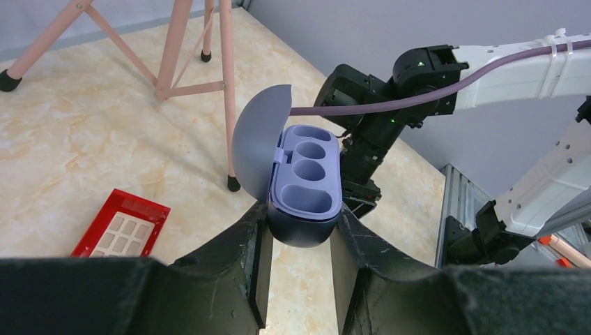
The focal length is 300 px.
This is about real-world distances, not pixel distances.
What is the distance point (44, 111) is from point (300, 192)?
42.7 cm

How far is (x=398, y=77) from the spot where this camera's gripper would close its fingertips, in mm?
258

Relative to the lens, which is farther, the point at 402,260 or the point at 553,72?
the point at 553,72

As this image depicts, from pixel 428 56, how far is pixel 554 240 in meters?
0.824

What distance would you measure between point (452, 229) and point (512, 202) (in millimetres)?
187

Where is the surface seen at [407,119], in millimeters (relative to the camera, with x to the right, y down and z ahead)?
(128, -57, 361)

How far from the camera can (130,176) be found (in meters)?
0.383

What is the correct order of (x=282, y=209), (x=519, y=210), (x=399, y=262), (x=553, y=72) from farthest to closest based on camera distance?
(x=519, y=210)
(x=553, y=72)
(x=282, y=209)
(x=399, y=262)

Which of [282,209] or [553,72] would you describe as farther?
[553,72]

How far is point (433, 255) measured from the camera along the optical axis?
58.7 cm

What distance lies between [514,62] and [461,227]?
0.447m

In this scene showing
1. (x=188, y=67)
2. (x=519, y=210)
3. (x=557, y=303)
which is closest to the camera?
(x=557, y=303)

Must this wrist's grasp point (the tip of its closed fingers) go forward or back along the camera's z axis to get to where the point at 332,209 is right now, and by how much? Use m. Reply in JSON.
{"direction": "back", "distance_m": 0.042}

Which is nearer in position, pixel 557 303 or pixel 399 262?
pixel 557 303

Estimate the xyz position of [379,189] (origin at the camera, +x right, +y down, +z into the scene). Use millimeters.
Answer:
(114, 31, 433)

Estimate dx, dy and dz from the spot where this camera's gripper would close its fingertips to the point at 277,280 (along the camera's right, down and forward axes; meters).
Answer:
(-0.030, 0.130, 0.251)

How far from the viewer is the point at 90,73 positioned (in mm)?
444

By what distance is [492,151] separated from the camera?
78.0 cm

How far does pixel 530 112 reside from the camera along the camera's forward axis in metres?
0.697

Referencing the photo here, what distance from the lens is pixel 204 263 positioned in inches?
2.79

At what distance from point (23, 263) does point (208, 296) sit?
2.4 centimetres

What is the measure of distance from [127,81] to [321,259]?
0.409 m

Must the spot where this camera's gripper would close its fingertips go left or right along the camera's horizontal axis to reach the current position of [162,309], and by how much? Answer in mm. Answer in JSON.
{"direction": "left", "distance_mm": 16}

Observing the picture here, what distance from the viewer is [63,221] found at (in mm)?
319

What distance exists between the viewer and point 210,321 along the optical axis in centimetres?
5.2

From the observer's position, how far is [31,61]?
1.147 feet

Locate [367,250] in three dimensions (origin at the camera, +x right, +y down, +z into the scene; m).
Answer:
(0.019, 0.023, 0.084)
